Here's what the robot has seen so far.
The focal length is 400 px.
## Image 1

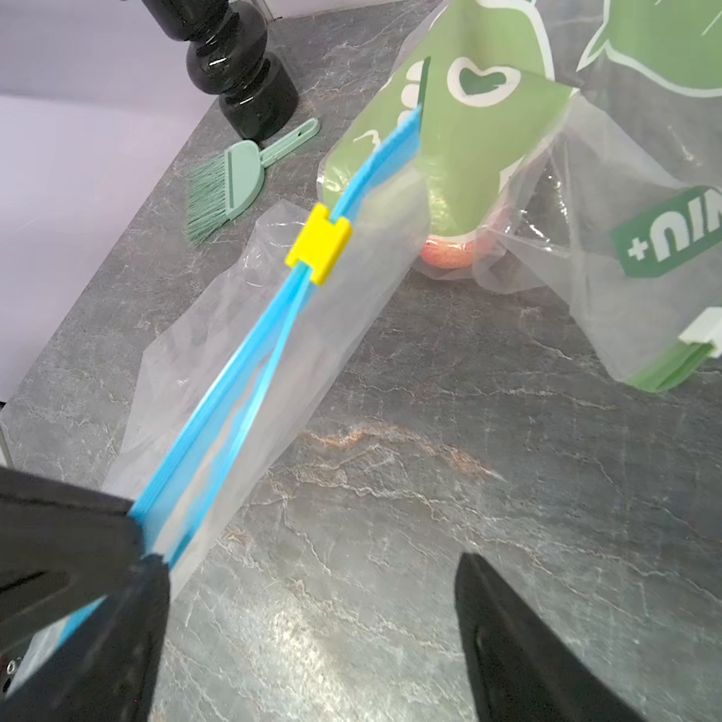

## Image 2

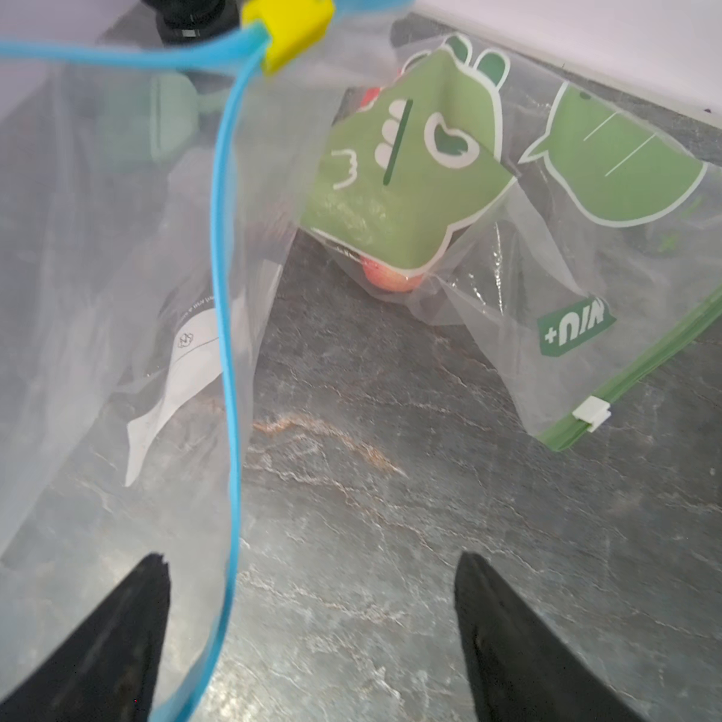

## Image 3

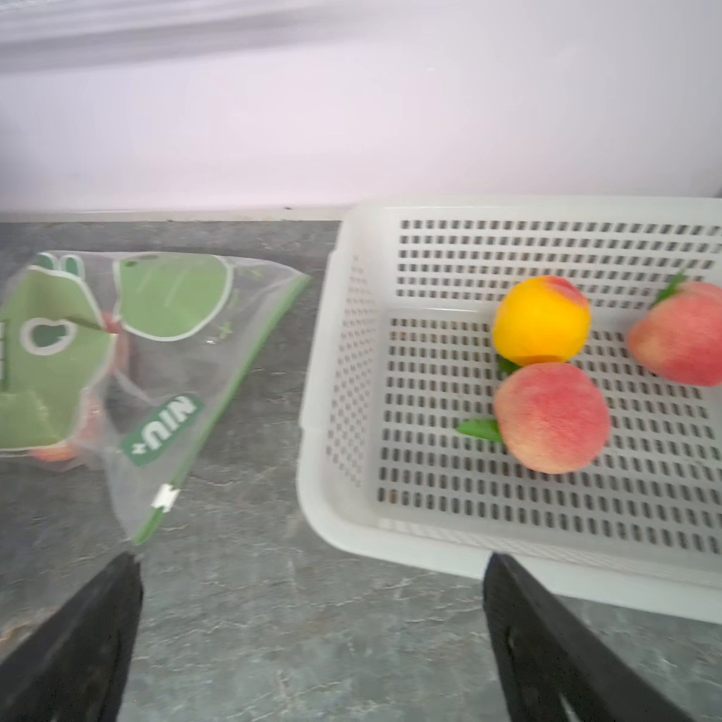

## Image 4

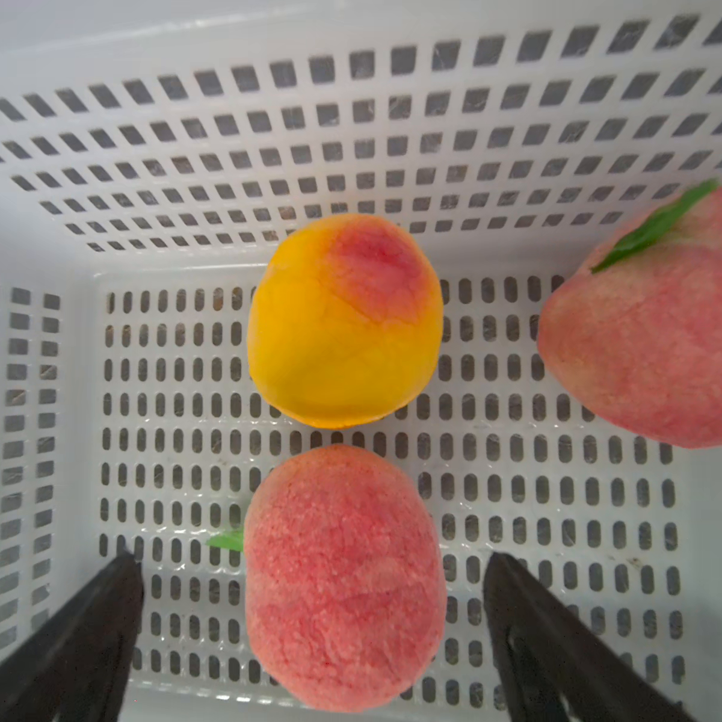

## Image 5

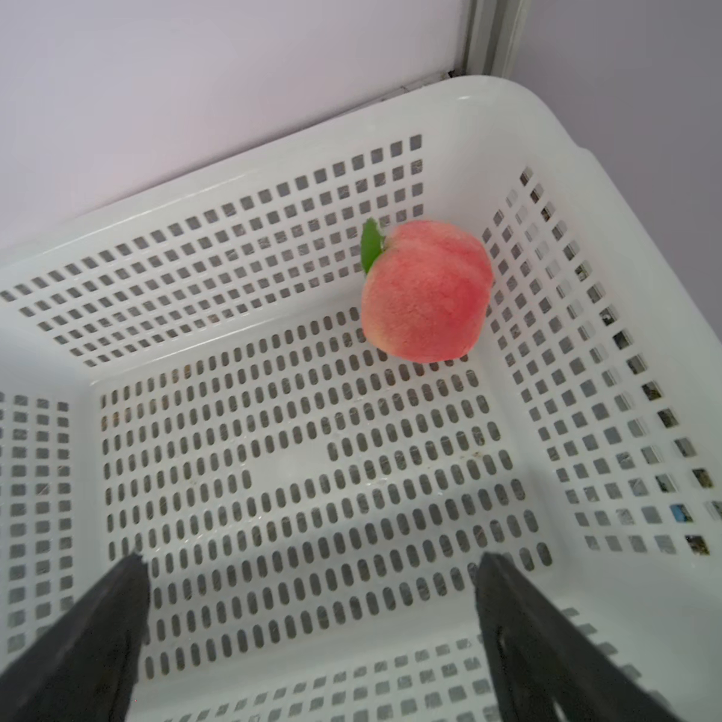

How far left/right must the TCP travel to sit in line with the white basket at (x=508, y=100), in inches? right by 3.5 inches
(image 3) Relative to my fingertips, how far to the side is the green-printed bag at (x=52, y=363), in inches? left by 8.6 inches
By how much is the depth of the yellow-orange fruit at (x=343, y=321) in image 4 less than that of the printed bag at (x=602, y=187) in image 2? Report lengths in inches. 5.6 inches
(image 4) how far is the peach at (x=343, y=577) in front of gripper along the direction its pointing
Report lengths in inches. about 0.5 inches
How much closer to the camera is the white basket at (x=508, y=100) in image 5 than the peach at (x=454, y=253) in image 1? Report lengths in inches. 3.0 inches
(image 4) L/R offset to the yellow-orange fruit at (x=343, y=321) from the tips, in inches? right by 0.4 inches
